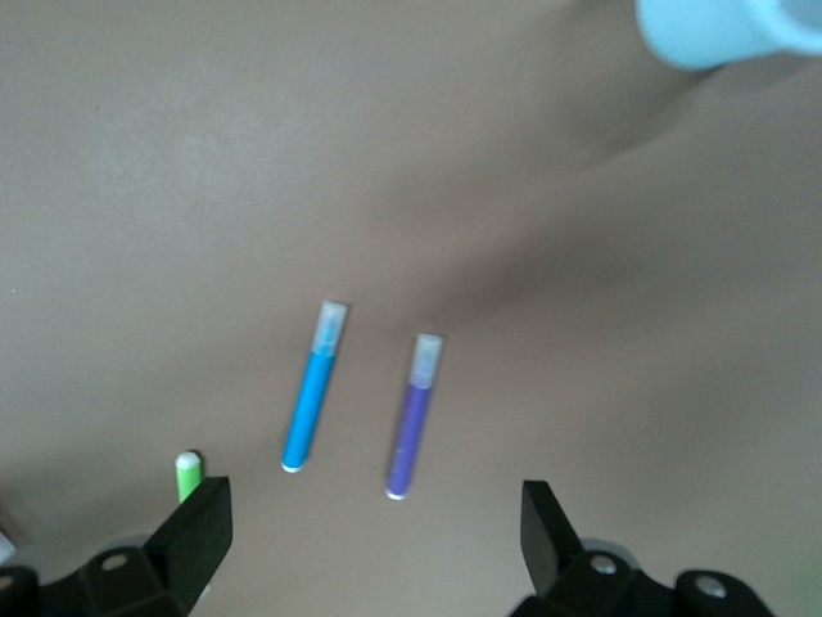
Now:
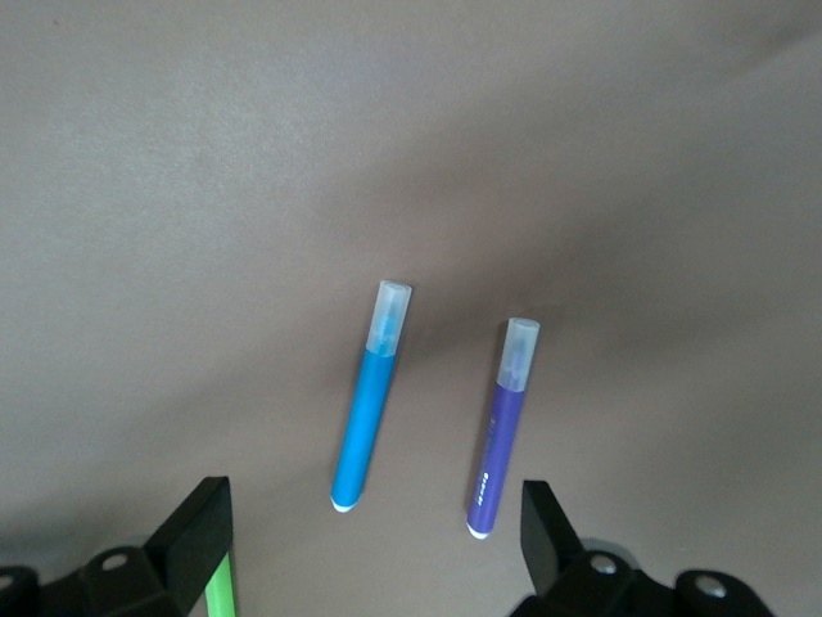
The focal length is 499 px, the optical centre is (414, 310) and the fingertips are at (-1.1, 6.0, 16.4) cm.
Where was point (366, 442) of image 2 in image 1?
[309, 420]
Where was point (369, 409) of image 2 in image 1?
[312, 396]
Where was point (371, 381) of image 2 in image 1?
[315, 375]
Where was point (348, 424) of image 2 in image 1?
[296, 406]
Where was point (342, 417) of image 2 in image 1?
[291, 399]
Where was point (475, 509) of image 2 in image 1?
[393, 477]
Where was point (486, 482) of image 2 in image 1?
[401, 456]
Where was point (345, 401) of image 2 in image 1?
[295, 388]
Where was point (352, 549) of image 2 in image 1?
[297, 502]
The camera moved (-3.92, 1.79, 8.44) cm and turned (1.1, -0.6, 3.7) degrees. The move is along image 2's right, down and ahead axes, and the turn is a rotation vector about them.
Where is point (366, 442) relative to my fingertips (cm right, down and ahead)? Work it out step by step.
Match in image 1: (309, 420)
Lens distortion: small
Corrected for the turn = (309, 420) rotated by (-1.1, 0.6, -3.7) degrees = (322, 436)
Disparity in x = 322 - 366 = -44 px
Pixels from centre = 322 - 414 = -92 px
Depth = (focal length × move right - pixels from centre × move ahead) / disparity = (499 × (-3.92) - (-92) × 8.44) / (-44) = (-1956.08 - (-776.48)) / (-44) = -1179.6 / (-44) = 26.8 cm
Right of the camera = (x - centre x) × depth / focal length = (366 - 414) × 26.8 / 499 = -2.6 cm
Down from the camera = (y - centre y) × depth / focal length = (442 - 310) × 26.8 / 499 = 7.1 cm
Offset = (right, down, depth) - fingertips = (-2.6, 7.1, 26.8) - (-1.1, 6.0, 16.4) = (-1.5, 1.1, 10.4) cm
Would the fingertips close on that exact spot? no
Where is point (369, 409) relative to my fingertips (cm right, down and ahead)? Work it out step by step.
Match in image 1: (312, 396)
Lens distortion: small
Corrected for the turn = (312, 396) rotated by (-1.1, 0.6, -3.7) degrees = (323, 412)
Disparity in x = 323 - 369 = -46 px
Pixels from centre = 323 - 414 = -91 px
Depth = (focal length × move right - pixels from centre × move ahead) / disparity = (499 × (-3.92) - (-91) × 8.44) / (-46) = (-1956.08 - (-768.04)) / (-46) = -1188.04 / (-46) = 25.8 cm
Right of the camera = (x - centre x) × depth / focal length = (369 - 414) × 25.8 / 499 = -2.3 cm
Down from the camera = (y - centre y) × depth / focal length = (409 - 310) × 25.8 / 499 = 5.1 cm
Offset = (right, down, depth) - fingertips = (-2.3, 5.1, 25.8) - (-1.1, 6.0, 16.4) = (-1.2, -0.9, 9.4) cm
Would the fingertips close on that exact spot? no
